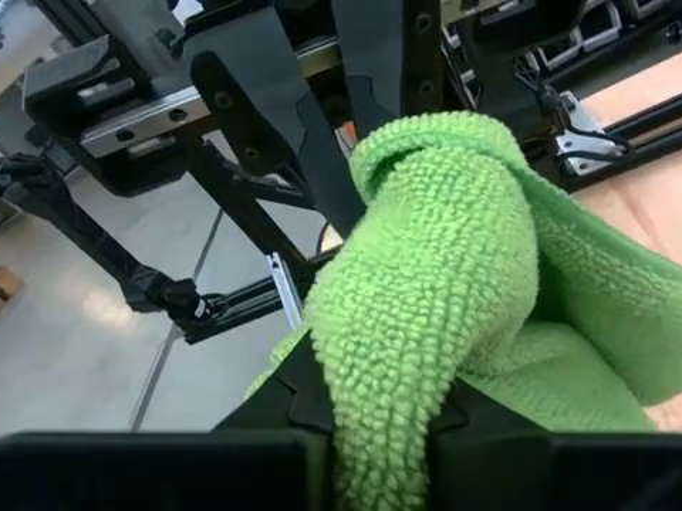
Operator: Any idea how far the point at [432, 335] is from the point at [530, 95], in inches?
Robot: 21.0 inches
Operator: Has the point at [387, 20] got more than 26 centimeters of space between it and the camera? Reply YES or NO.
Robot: NO
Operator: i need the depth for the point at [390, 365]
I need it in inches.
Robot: 2.7 inches
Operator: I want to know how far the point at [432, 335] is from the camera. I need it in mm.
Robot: 70 millimeters
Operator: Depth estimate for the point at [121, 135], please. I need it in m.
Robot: 0.156 meters
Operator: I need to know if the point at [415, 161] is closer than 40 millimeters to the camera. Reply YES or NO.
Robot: NO
